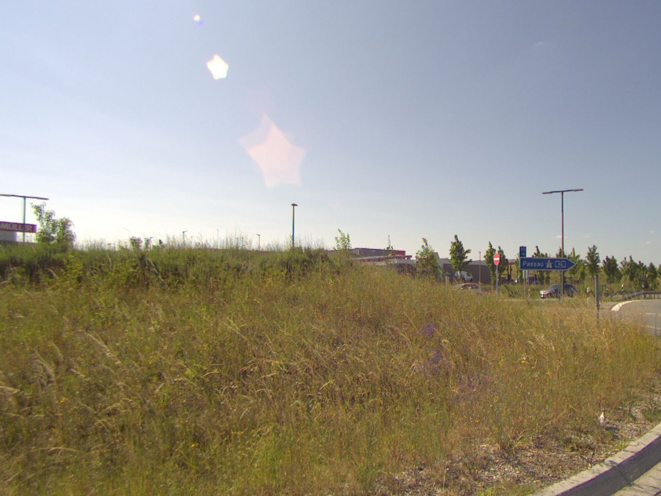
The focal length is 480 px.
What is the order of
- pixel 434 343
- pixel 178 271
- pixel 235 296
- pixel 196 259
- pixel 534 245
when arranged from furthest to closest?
pixel 534 245 → pixel 196 259 → pixel 178 271 → pixel 235 296 → pixel 434 343

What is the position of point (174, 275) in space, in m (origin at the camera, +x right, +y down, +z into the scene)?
(-2.36, 0.40, 7.55)

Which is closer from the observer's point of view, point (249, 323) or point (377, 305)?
point (249, 323)

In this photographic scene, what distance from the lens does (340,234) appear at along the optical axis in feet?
168

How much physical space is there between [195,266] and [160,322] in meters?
2.04

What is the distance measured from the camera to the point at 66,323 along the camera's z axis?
635cm

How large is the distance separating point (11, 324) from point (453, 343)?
17.6 ft

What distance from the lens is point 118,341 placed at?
5.74m

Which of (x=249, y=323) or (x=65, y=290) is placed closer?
(x=249, y=323)

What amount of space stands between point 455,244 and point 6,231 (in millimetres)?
51685

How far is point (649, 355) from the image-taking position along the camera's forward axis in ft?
21.8

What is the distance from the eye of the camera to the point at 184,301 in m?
7.57

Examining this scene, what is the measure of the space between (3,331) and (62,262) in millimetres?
3220

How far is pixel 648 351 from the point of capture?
6.69 metres

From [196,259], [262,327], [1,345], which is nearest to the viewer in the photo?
[1,345]

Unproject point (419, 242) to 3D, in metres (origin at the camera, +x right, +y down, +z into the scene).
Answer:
(10.52, -0.64, 55.23)

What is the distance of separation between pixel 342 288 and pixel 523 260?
74.3 feet

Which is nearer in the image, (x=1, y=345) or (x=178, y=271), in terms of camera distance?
(x=1, y=345)

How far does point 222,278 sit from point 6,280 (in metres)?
3.06

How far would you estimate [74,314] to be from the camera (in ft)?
19.3

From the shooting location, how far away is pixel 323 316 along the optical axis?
24.5ft

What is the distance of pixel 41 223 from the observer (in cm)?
1252

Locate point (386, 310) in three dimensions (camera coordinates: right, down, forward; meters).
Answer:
(1.00, 1.06, 8.37)
